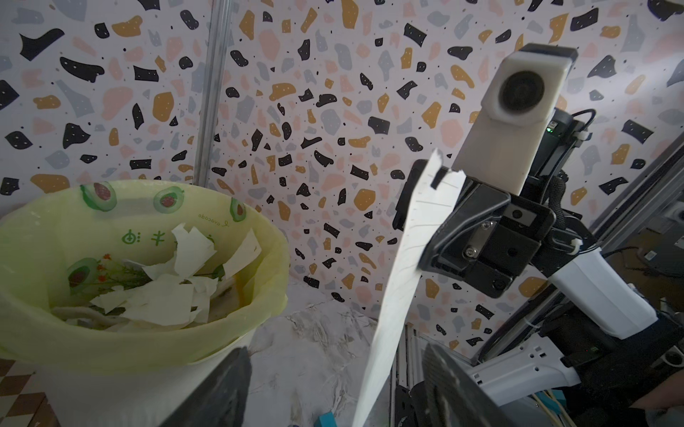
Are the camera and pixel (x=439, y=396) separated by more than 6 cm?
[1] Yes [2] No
[1]
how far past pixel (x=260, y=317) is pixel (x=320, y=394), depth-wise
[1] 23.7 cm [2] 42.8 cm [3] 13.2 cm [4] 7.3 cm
[1]
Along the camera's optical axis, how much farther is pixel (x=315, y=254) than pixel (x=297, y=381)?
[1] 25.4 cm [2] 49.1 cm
[1]
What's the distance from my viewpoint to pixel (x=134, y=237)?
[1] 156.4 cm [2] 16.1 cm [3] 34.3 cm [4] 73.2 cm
[3]
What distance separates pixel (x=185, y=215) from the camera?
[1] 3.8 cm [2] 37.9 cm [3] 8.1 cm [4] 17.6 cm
[2]
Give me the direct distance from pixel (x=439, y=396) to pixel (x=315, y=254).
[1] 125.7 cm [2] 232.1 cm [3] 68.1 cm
[3]
